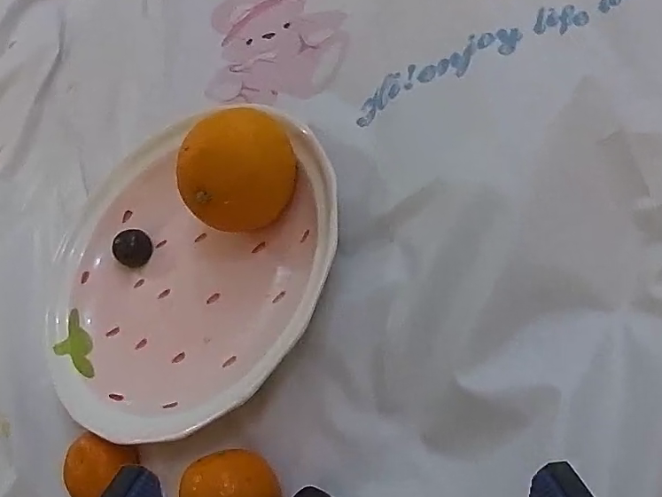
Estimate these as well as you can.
Q1. Which of the orange at (236,165) and the pink strawberry-pattern plate is the camera farther from?
A1. pink strawberry-pattern plate

Q2. Would you mind estimating how wide the orange at (236,165) is (cm)? Leave out the unit.
A2. 6

